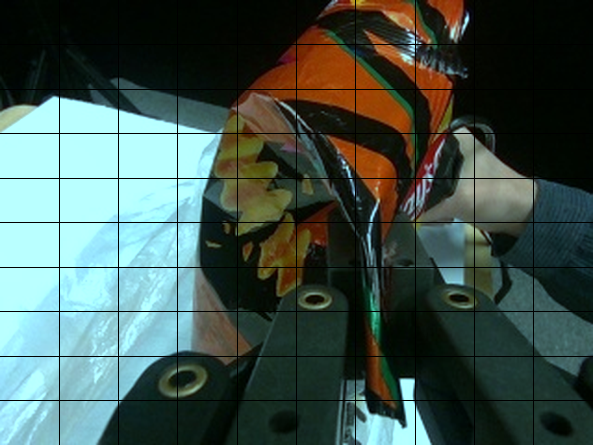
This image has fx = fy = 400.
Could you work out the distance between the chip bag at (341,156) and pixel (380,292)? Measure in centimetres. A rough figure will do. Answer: They're about 3 centimetres apart.
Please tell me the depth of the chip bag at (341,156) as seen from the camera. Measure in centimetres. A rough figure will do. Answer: 9 centimetres from the camera.
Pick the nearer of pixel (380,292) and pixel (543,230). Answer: I'd say pixel (380,292).
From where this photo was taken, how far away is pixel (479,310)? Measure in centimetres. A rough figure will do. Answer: Around 7 centimetres.
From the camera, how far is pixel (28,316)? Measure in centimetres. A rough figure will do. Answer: Roughly 31 centimetres from the viewpoint.
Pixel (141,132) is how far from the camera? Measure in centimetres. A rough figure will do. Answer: 47 centimetres or so.
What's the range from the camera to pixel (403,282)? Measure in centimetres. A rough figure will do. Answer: The depth is 8 centimetres.
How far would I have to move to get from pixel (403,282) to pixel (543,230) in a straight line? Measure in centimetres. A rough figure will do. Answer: approx 28 centimetres
